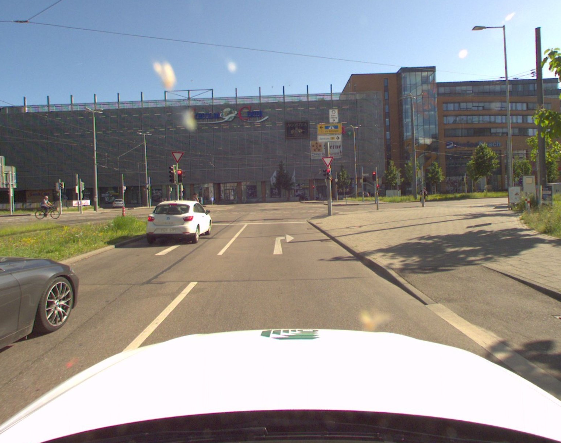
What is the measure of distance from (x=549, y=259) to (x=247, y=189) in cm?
7371

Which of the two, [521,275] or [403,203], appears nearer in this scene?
[521,275]

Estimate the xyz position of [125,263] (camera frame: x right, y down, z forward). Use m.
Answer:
(-3.74, 0.97, 8.66)

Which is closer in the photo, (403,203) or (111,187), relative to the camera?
(403,203)

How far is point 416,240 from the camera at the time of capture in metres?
10.2

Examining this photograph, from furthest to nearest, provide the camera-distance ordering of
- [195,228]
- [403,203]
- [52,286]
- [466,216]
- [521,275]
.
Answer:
[403,203] → [466,216] → [195,228] → [521,275] → [52,286]

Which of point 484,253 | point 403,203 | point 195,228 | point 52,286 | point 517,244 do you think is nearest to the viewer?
point 52,286

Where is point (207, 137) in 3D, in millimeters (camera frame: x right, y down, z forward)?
(-16399, -18501, 77837)

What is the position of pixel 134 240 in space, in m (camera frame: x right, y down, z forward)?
(-5.17, 0.64, 12.62)

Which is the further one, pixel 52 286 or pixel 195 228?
pixel 195 228

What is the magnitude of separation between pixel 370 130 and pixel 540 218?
68170mm

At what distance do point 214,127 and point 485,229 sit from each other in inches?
2866

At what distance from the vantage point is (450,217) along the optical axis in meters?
16.3

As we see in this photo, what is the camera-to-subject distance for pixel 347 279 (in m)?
6.67

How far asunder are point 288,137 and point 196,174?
21899 millimetres

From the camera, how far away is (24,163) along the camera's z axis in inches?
3121

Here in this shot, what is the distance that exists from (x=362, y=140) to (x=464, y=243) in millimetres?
71774

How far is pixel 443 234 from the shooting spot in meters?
11.0

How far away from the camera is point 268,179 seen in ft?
257

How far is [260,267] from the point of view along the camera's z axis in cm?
787

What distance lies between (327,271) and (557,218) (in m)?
9.30

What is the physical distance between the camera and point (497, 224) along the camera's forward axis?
1230 centimetres

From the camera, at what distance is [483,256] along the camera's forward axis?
298 inches
